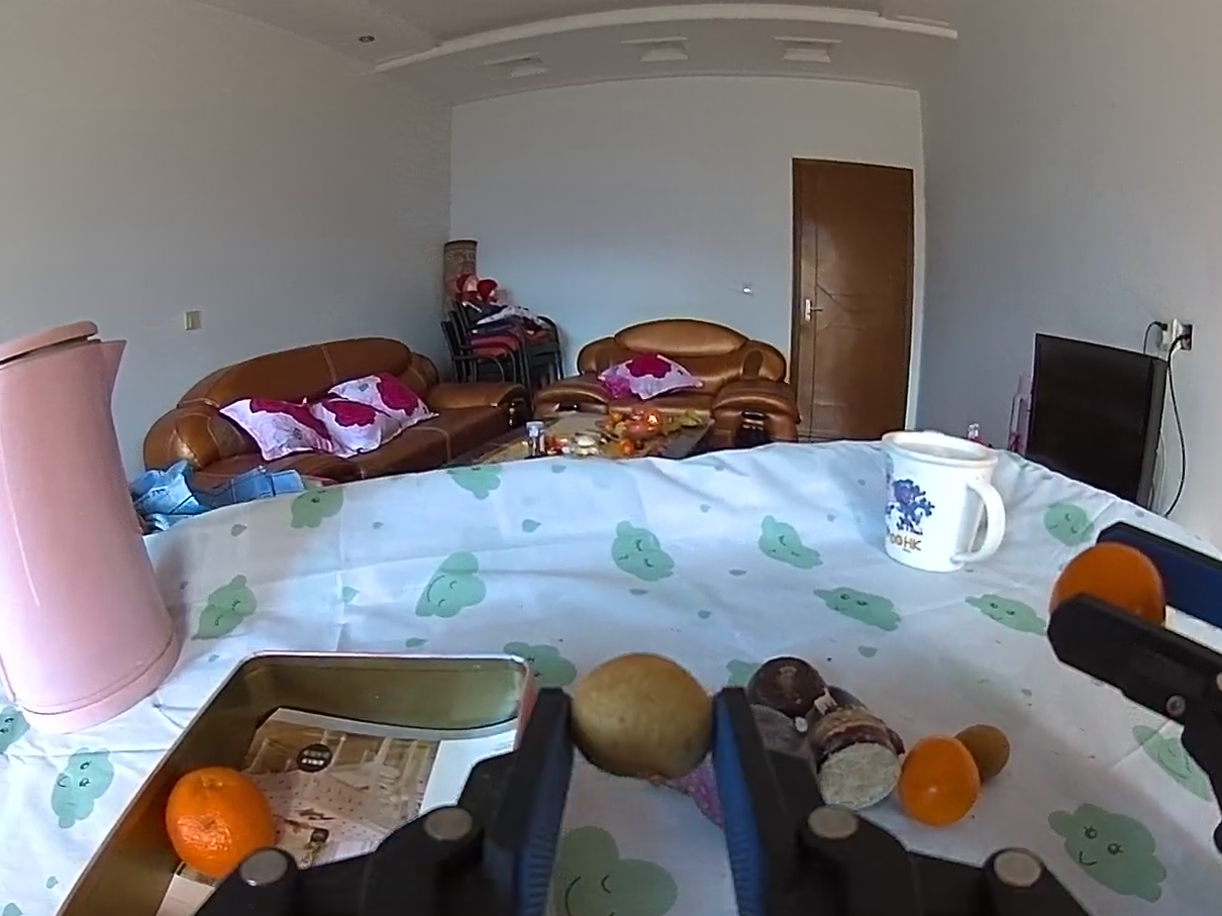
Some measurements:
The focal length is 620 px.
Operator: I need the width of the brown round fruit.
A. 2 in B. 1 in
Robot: B
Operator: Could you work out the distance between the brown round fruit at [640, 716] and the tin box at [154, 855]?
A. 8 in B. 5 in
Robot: A
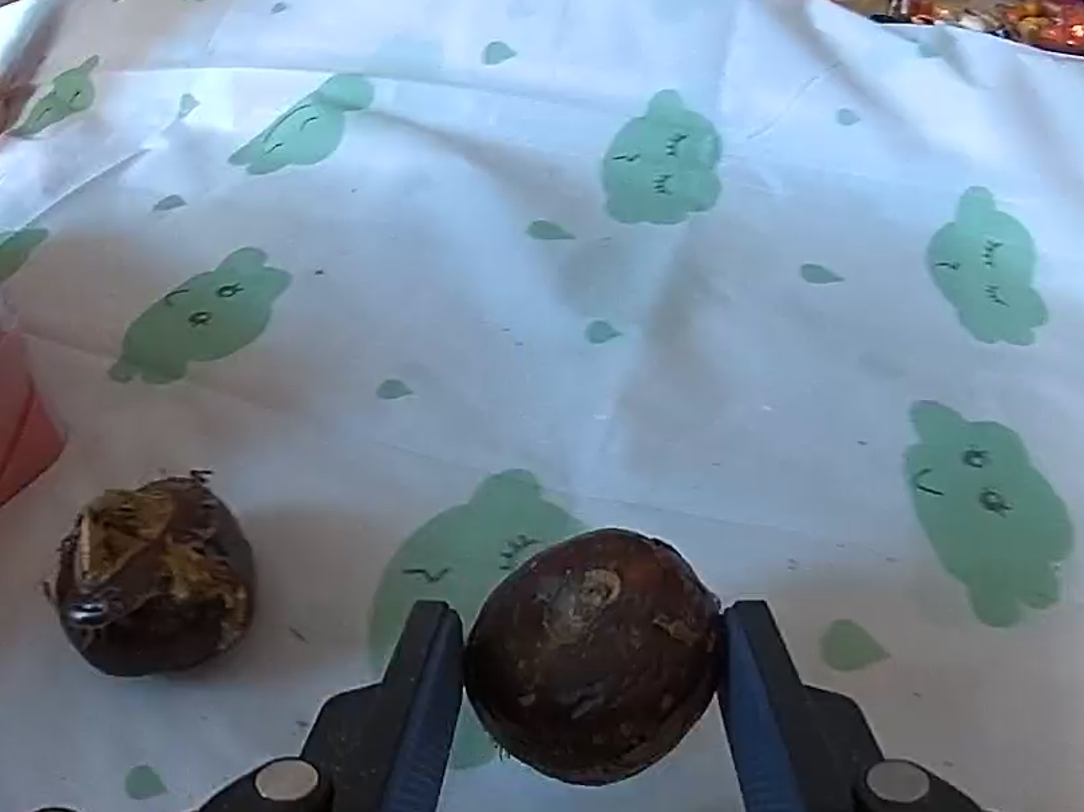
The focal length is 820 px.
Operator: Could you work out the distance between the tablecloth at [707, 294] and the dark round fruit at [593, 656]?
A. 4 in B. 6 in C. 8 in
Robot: B
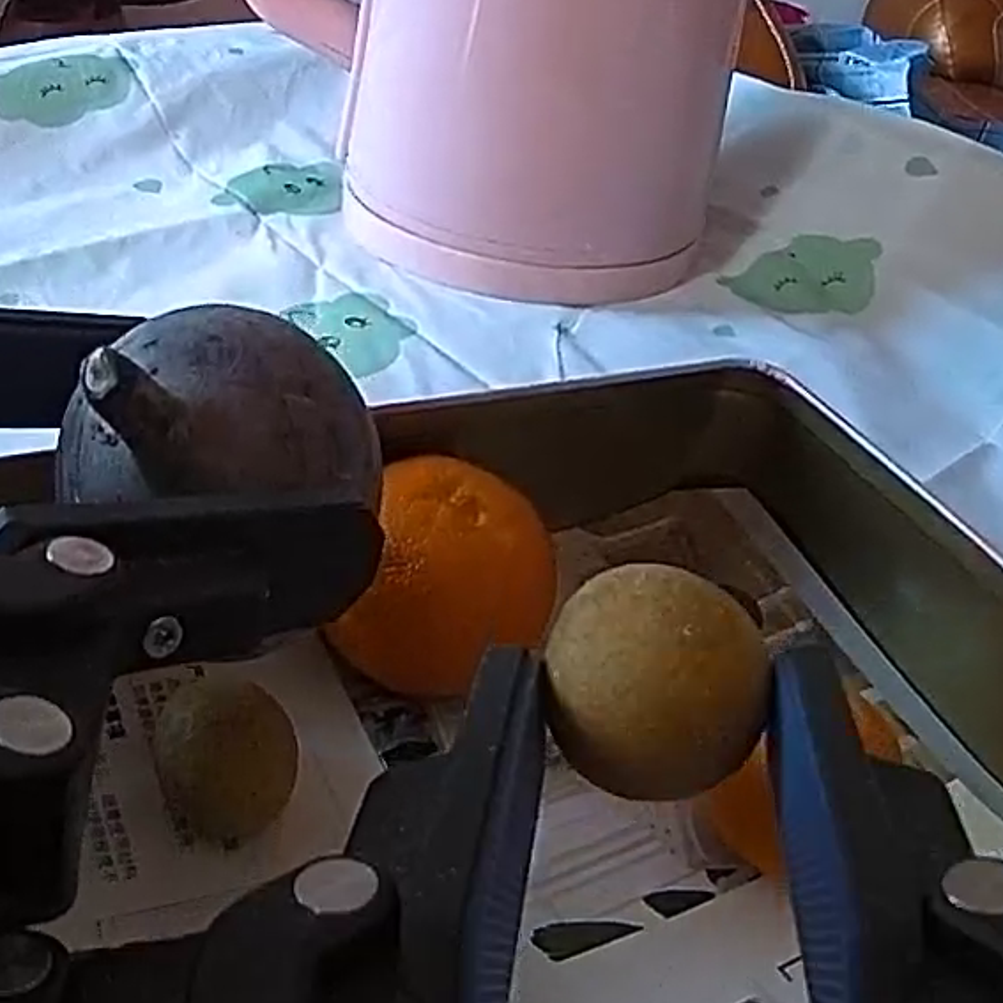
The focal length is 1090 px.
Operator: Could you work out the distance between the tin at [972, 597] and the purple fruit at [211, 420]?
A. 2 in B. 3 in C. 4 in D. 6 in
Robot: D
